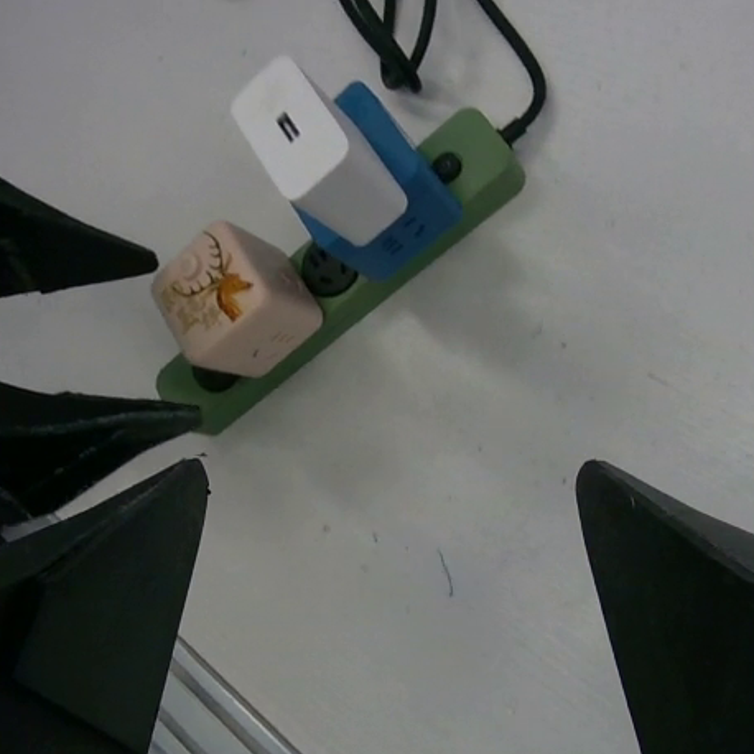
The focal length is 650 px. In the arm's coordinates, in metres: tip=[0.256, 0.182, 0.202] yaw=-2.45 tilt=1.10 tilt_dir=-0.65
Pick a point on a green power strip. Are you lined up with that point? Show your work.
Green power strip: pixel (491, 178)
Where the gripper would land, going straight down: (554, 495)
Gap right in the image ≈ -0.018 m
Gap up in the image ≈ 0.156 m
Image right, in the arm's axes = (cos(yaw), sin(yaw)) = (cos(-2.45), sin(-2.45)) = (-0.770, -0.638)
Image up, in the arm's axes = (-sin(yaw), cos(yaw)) = (0.638, -0.770)
Move = gap right × image right + gap up × image up = -0.018 × (-0.770, -0.638) + 0.156 × (0.638, -0.770) = (0.113, -0.109) m
Target = tip + move = (0.256, 0.182) + (0.113, -0.109) = (0.369, 0.073) m
Length of the move = √(0.113² + (-0.109)²) = 0.157 m
Lined up (within 0.02 m)? 0.157 ≥ 0.02, so no
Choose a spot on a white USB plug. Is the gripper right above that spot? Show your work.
White USB plug: pixel (311, 150)
Where the gripper would land, going straight down: (554, 495)
Gap right in the image ≈ -0.052 m
Gap up in the image ≈ 0.118 m
Image right, in the arm's axes = (cos(yaw), sin(yaw)) = (cos(-2.45), sin(-2.45)) = (-0.770, -0.638)
Image up, in the arm's axes = (-sin(yaw), cos(yaw)) = (0.638, -0.770)
Move = gap right × image right + gap up × image up = -0.052 × (-0.770, -0.638) + 0.118 × (0.638, -0.770) = (0.115, -0.058) m
Target = tip + move = (0.256, 0.182) + (0.115, -0.058) = (0.371, 0.124) m
Length of the move = √(0.115² + (-0.058)²) = 0.129 m
Lined up (within 0.02 m)? 0.129 ≥ 0.02, so no
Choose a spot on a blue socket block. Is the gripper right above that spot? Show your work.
Blue socket block: pixel (433, 211)
Where the gripper would land, going straight down: (554, 495)
Gap right in the image ≈ -0.039 m
Gap up in the image ≈ 0.131 m
Image right, in the arm's axes = (cos(yaw), sin(yaw)) = (cos(-2.45), sin(-2.45)) = (-0.770, -0.638)
Image up, in the arm's axes = (-sin(yaw), cos(yaw)) = (0.638, -0.770)
Move = gap right × image right + gap up × image up = -0.039 × (-0.770, -0.638) + 0.131 × (0.638, -0.770) = (0.114, -0.076) m
Target = tip + move = (0.256, 0.182) + (0.114, -0.076) = (0.370, 0.106) m
Length of the move = √(0.114² + (-0.076)²) = 0.137 m
Lined up (within 0.02 m)? 0.137 ≥ 0.02, so no
